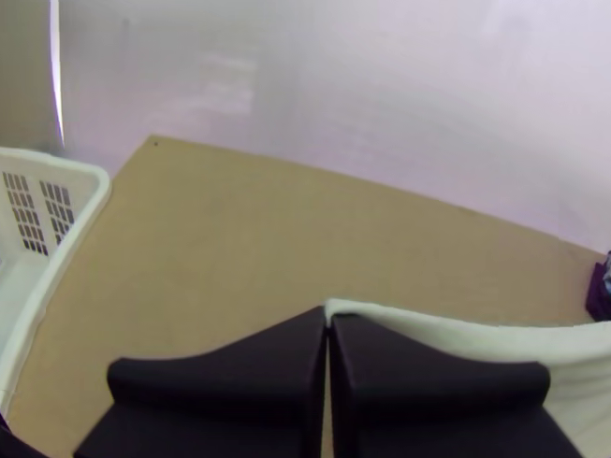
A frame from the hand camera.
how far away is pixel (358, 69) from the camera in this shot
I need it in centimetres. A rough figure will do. The range from the camera to pixel (358, 69) is 51 centimetres.
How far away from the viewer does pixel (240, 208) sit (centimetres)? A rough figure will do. The range from the camera to pixel (240, 208) is 42 centimetres.
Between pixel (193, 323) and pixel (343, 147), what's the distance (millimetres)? A string stretched from pixel (193, 323) to pixel (343, 147) would measure 453 millimetres.
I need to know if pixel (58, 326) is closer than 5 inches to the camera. No
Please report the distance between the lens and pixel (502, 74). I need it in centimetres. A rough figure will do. Pixel (502, 74) has a depth from the camera of 47 centimetres.
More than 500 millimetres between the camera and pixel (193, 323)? No
